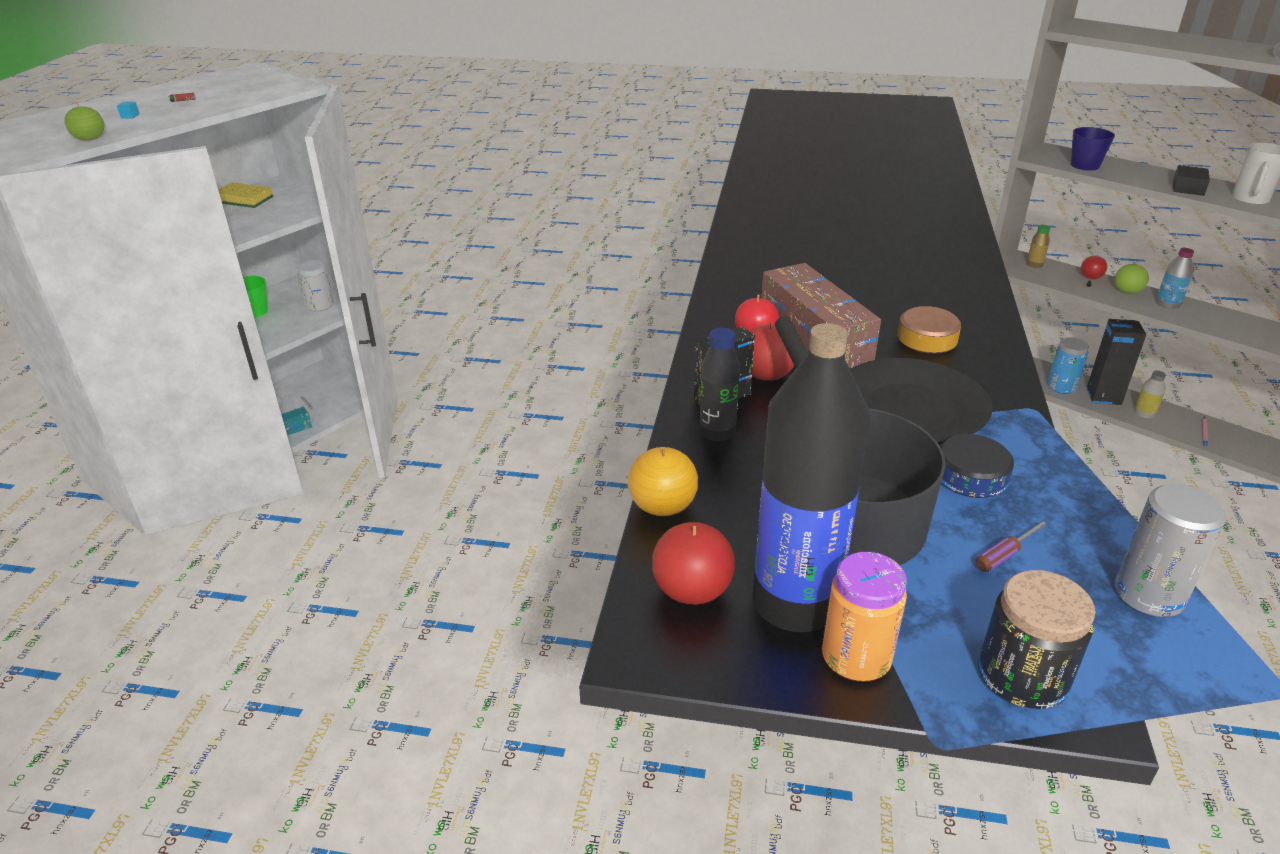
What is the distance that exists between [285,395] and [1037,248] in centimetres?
201.8

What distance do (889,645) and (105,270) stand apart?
1.62 metres

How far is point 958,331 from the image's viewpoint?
1.33m

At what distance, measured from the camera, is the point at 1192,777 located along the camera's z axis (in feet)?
5.20

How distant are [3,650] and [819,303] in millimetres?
1693

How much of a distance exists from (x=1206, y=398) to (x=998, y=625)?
6.837ft

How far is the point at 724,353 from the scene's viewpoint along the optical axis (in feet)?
3.65

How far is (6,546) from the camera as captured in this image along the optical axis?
6.815 ft

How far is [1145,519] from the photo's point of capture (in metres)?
0.90

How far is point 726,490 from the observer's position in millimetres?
1097

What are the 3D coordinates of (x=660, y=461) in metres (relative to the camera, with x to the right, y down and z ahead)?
(0.022, 0.038, 1.026)

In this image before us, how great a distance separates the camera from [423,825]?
1.53 meters

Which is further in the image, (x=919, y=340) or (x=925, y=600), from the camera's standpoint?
(x=919, y=340)

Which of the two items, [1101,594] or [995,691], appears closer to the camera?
[995,691]

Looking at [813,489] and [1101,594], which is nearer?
[813,489]

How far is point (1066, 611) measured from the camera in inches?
31.49

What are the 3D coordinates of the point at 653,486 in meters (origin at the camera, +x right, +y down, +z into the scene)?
(0.015, 0.064, 1.017)
